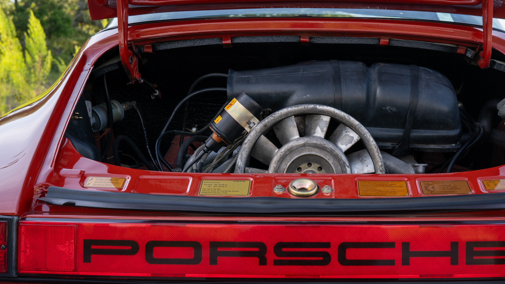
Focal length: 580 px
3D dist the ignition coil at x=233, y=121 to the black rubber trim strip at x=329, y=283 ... 428 mm
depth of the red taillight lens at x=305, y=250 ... 835 mm
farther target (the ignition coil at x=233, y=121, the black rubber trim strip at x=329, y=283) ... The ignition coil
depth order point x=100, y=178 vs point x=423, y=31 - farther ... Point x=423, y=31
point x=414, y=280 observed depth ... 843 mm
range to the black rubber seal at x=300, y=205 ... 842 mm
